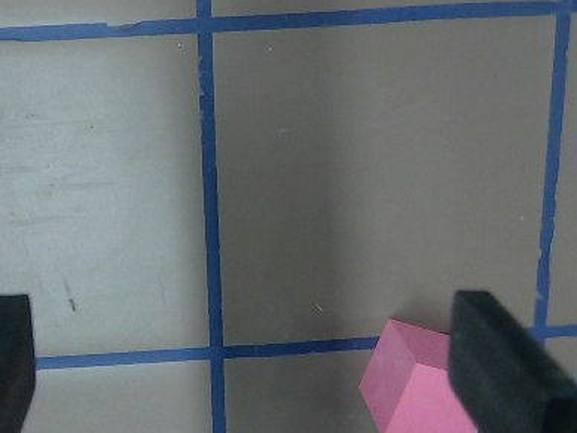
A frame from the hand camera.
Which lateral direction in the image, right or left, should the pink cube at column 418, row 412 be shifted to align with the gripper?
left

Would the fingertips stop short of being level with the pink cube at column 418, row 412 if the gripper moved 35 centimeters the way it points?
no

